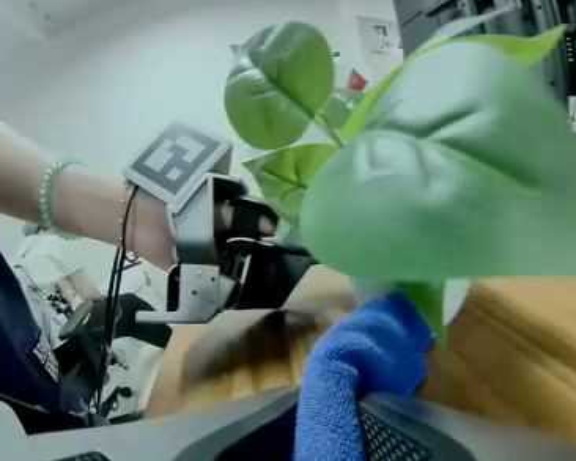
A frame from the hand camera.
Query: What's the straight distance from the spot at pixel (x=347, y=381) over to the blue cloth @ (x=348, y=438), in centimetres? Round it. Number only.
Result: 2
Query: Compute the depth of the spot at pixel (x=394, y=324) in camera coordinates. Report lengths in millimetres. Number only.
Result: 98
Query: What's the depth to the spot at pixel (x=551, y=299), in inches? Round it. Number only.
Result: 5
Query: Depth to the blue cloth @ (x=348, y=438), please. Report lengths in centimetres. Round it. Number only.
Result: 6
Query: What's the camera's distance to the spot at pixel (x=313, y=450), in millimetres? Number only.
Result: 59
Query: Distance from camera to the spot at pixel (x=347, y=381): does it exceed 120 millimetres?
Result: No
